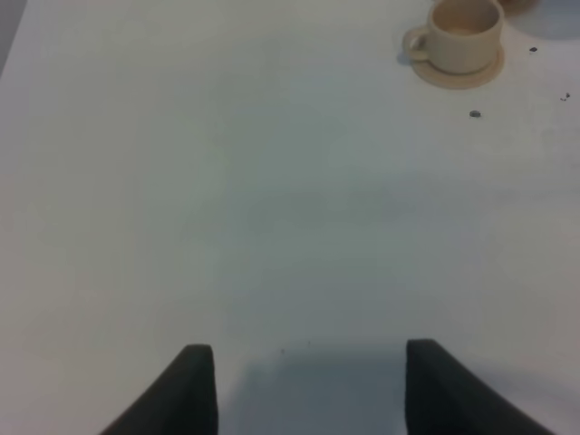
> Please determine whether the spot at pixel (355, 410) is closer to the camera than the spot at pixel (575, 157). Write 1 for yes and 0 for no.
1
> Which one is more in the foreground, the spot at pixel (35, 418) or the spot at pixel (33, 95)? Use a full sentence.
When the spot at pixel (35, 418) and the spot at pixel (33, 95) are compared by distance to the camera, the closer is the spot at pixel (35, 418).
> farther from camera: the spot at pixel (427, 130) than the spot at pixel (118, 87)? Write 1 for yes and 0 for no.
0
